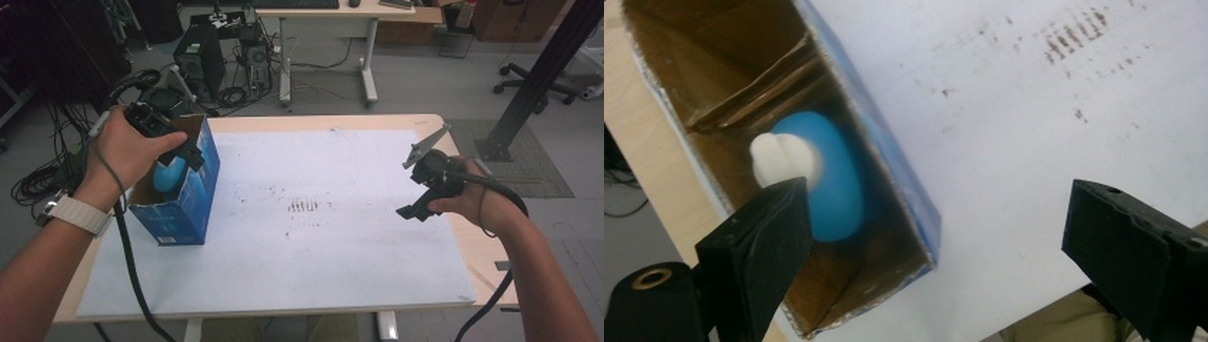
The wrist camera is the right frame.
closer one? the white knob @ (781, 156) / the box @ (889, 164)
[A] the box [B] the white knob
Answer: [B] the white knob
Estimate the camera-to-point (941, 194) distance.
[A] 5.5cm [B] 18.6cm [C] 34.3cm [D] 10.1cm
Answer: [C] 34.3cm
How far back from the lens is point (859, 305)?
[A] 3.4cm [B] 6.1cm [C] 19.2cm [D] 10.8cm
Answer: [C] 19.2cm
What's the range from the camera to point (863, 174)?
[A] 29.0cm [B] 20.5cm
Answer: [B] 20.5cm
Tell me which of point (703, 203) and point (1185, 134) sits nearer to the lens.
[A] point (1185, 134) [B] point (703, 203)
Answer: [A] point (1185, 134)
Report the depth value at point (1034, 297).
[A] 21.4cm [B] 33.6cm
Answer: [B] 33.6cm
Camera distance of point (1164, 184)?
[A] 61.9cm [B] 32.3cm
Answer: [B] 32.3cm
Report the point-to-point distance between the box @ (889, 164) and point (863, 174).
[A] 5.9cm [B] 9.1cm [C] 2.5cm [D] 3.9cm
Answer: [C] 2.5cm
